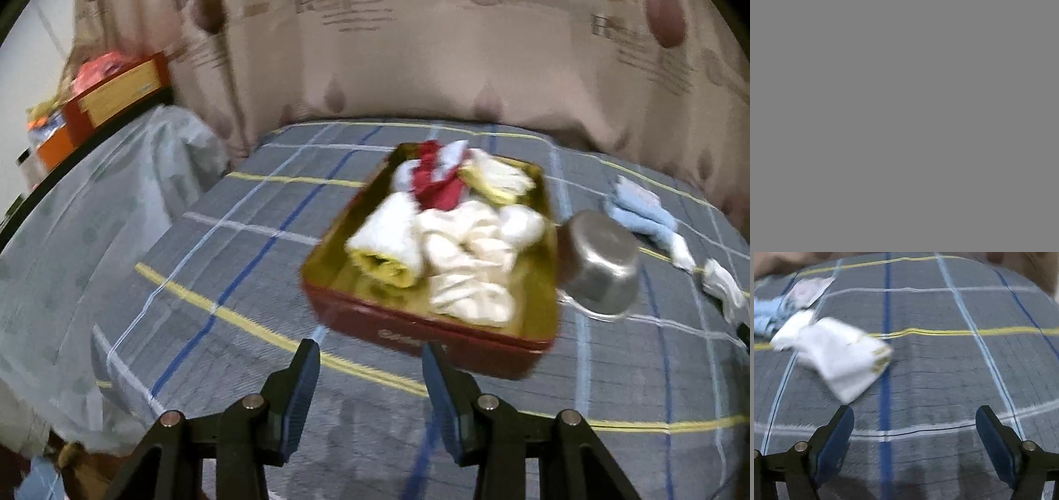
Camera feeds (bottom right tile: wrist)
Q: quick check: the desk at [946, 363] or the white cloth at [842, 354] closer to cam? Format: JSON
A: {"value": "white cloth"}
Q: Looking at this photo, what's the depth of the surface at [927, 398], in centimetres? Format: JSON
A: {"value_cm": 15.1}
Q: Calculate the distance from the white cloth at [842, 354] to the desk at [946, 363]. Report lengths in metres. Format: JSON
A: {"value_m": 0.095}
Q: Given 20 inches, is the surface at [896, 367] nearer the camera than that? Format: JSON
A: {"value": true}
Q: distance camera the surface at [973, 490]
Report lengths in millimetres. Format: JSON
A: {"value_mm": 103}
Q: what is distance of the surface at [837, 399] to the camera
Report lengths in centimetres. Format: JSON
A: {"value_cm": 14.9}
